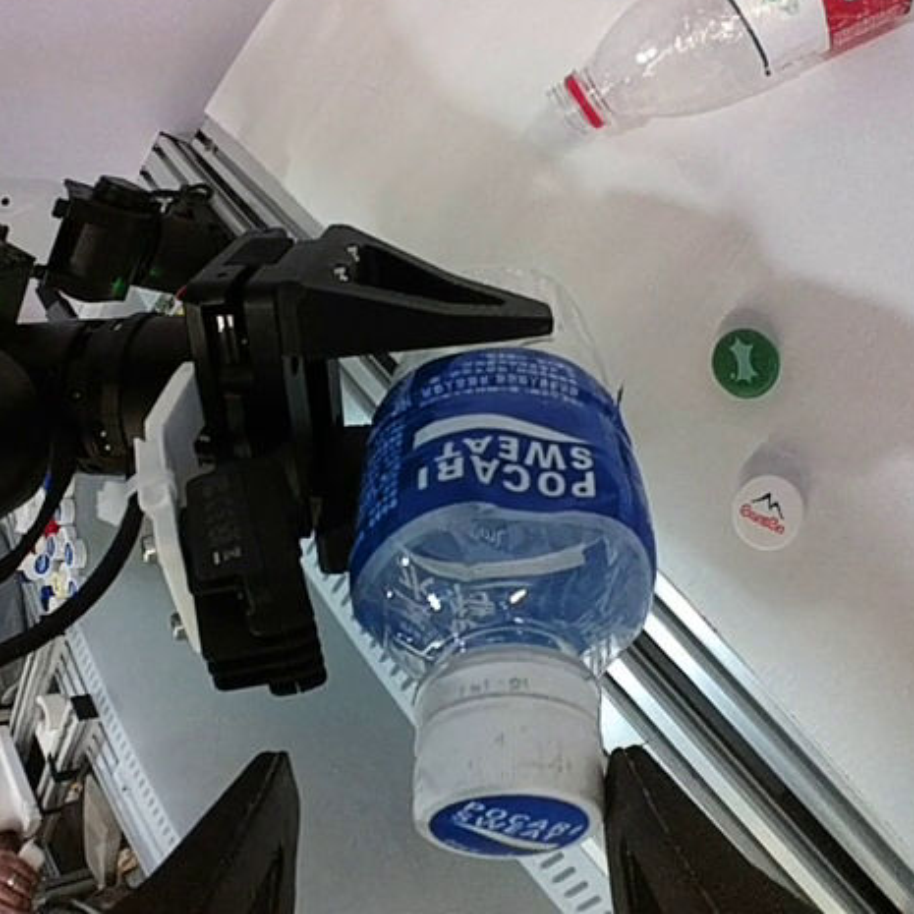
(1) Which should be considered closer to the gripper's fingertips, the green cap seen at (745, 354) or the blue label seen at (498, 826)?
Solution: blue label
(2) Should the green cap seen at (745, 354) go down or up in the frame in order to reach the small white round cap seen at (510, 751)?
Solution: down
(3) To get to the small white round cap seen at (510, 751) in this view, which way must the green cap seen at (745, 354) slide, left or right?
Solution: left
